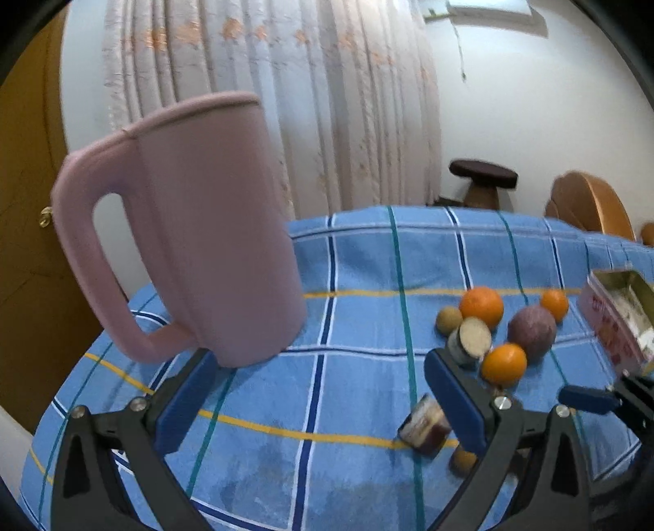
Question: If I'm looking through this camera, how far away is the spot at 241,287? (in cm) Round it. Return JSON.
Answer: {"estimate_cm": 18}

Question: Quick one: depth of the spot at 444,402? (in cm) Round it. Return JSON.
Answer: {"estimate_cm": 8}

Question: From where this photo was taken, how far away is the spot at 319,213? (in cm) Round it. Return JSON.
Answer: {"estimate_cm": 117}

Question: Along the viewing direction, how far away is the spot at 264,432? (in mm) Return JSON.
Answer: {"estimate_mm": 156}

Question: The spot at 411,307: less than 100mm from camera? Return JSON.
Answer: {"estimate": false}

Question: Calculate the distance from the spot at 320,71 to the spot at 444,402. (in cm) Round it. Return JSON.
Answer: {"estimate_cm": 126}

